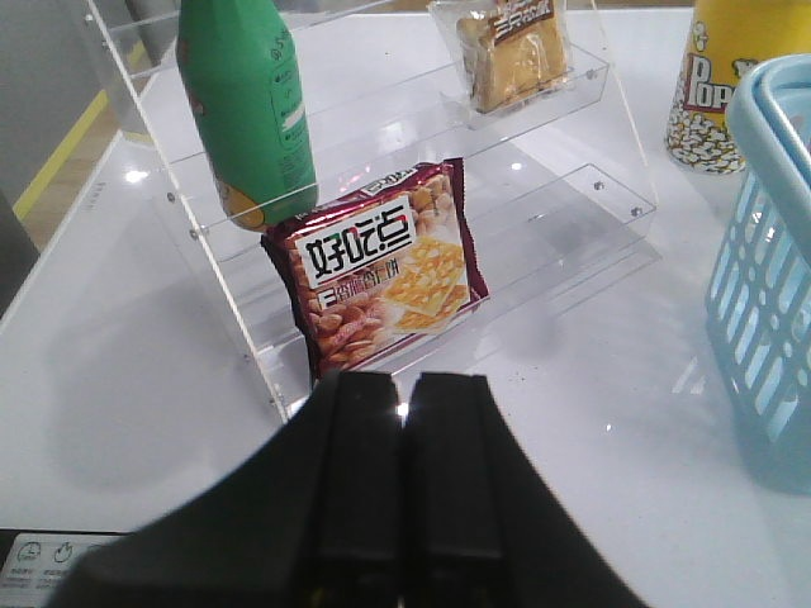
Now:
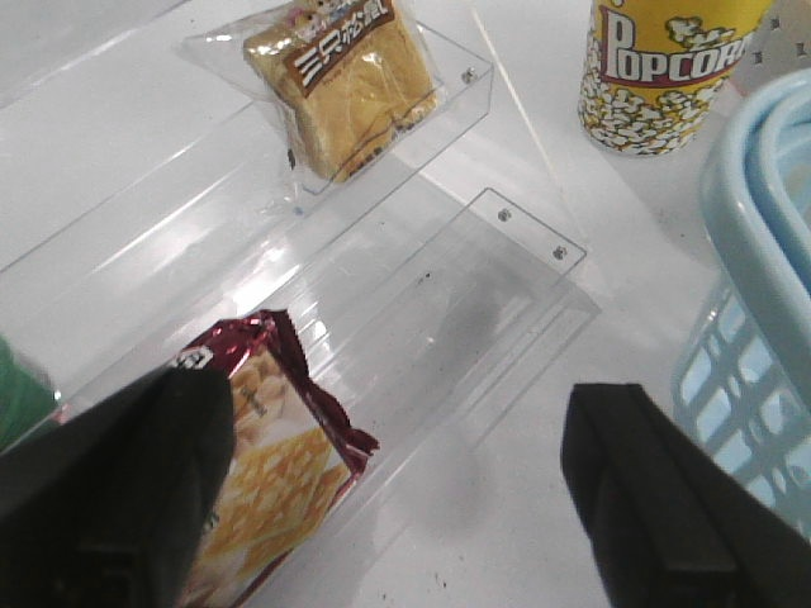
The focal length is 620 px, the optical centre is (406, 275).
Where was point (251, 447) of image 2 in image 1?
[425, 233]
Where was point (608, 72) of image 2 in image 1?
[689, 102]
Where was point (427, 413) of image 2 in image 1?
[523, 293]
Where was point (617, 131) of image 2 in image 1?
[692, 149]
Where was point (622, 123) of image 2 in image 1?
[696, 143]
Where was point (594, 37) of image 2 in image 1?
[682, 77]
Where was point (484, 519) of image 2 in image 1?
[555, 355]
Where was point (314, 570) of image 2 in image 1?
[433, 360]
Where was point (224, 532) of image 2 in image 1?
[397, 285]
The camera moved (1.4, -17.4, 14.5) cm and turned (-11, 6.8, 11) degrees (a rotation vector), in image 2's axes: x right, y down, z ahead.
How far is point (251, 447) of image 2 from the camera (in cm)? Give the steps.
Match in image 1: (425, 233)
Lens distortion: small
Corrected for the turn = (425, 233) rotated by (11, -6.8, -11) degrees = (330, 115)
Disparity in y = 115 - 447 = -332 px
Pixels from centre = 115 - 275 = -160 px
Depth = (focal length * move down - pixels from centre * move ahead) / disparity = (620 * (-17.4) - (-160) * 14.5) / (-332) = (-10788 - (-2320)) / (-332) = -8468 / (-332) = 25.5 cm
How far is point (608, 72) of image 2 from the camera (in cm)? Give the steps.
Match in image 1: (689, 102)
Lens distortion: small
Corrected for the turn = (689, 102) rotated by (11, -6.8, -11) degrees = (573, -71)
Disparity in y = -71 - 72 = -143 px
Pixels from centre = -71 - 275 = -346 px
Depth = (focal length * move down - pixels from centre * move ahead) / disparity = (620 * (-17.4) - (-346) * 14.5) / (-143) = (-10788 - (-5017)) / (-143) = -5771 / (-143) = 40.4 cm
